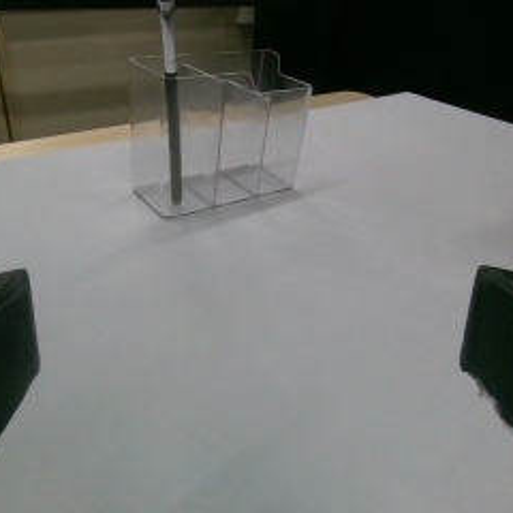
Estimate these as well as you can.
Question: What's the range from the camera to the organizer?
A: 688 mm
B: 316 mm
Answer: B: 316 mm

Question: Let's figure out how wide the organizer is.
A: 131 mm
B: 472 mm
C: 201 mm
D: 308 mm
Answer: A: 131 mm

